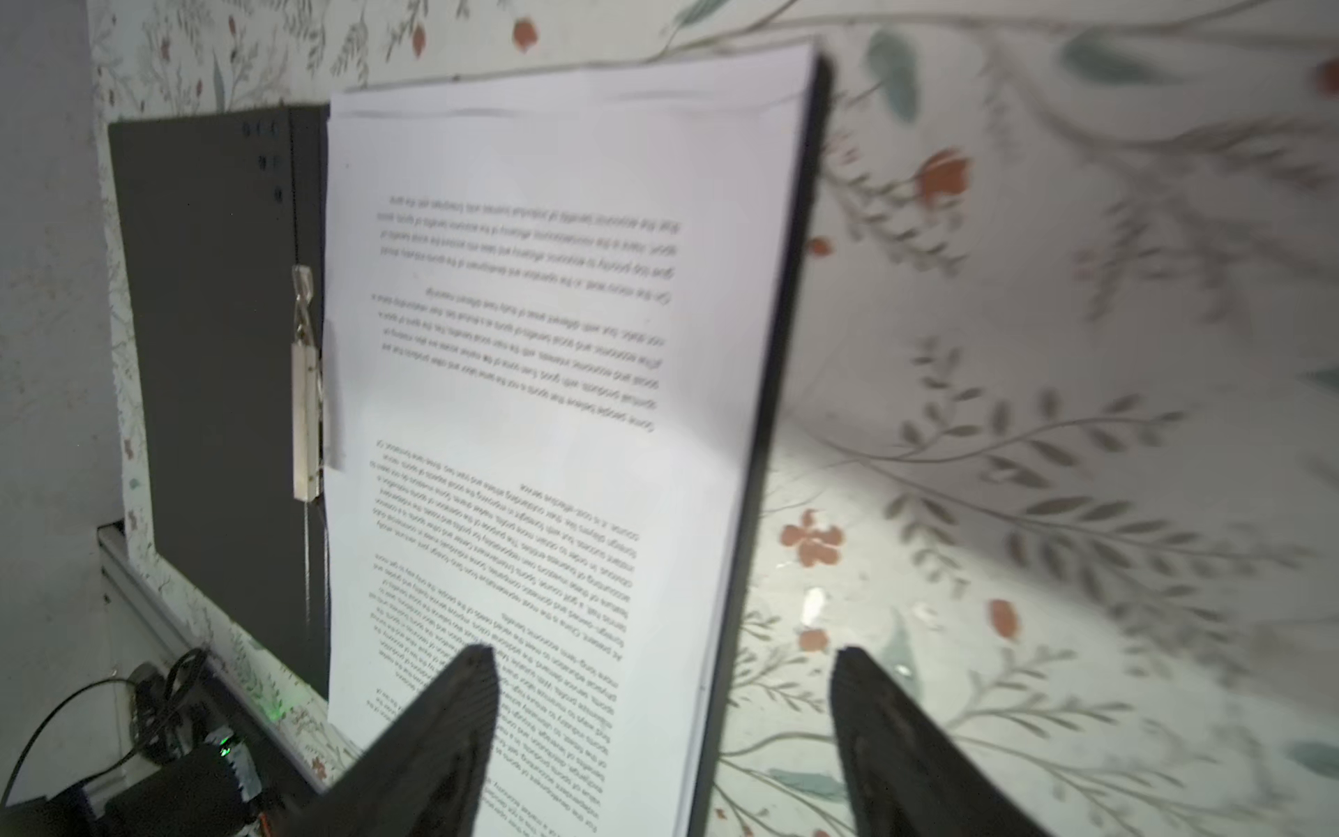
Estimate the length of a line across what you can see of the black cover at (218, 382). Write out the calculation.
Physical size ≈ 30.4 cm
Edge pixels: (217, 115), (219, 606)
Size in the image = √((219 - 217)² + (606 - 115)²) = 491 px
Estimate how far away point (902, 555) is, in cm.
12.5
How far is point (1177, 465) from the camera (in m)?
0.10
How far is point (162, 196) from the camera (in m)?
0.30
